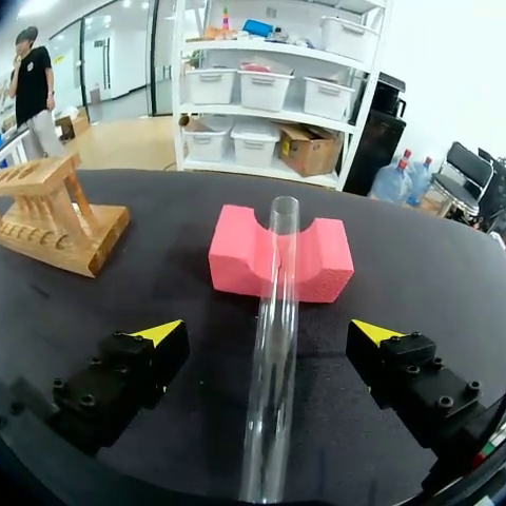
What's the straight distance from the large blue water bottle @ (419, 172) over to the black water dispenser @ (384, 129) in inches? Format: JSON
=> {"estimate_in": 21.7}
